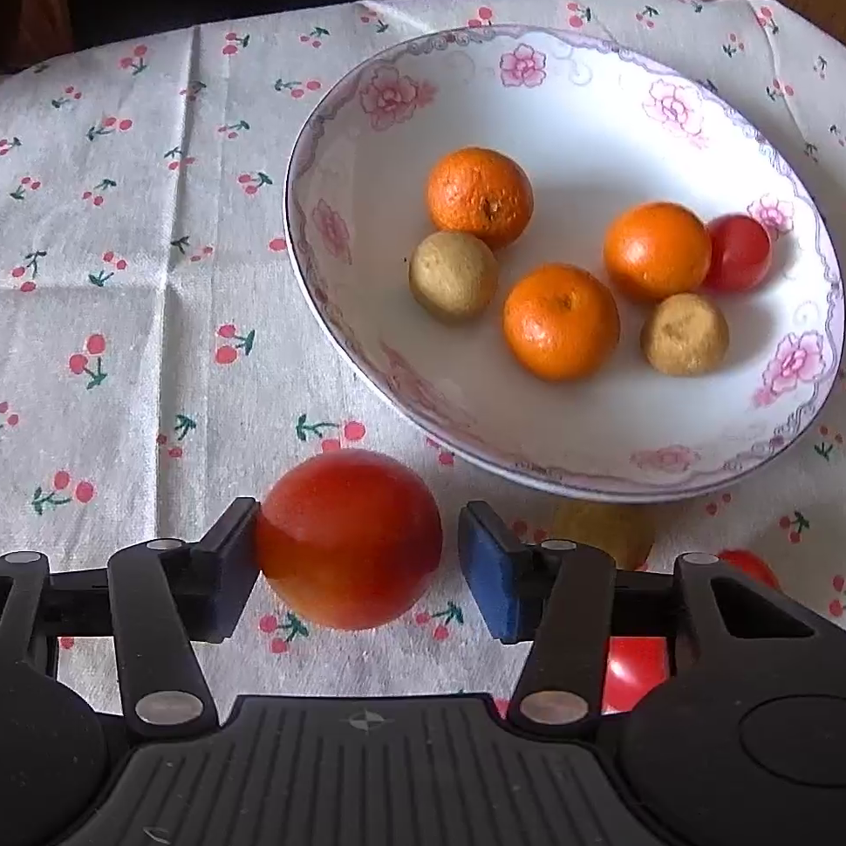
<question>The gripper is over the small tan fruit at (452, 274) and must go to the red fruit at (742, 249). Which way across the image should it move, left or right?</question>
<answer>right</answer>
<question>If the red fruit at (742, 249) were pushed to the left in the image, would it end up nearer the photo's centre?</question>
<answer>yes</answer>
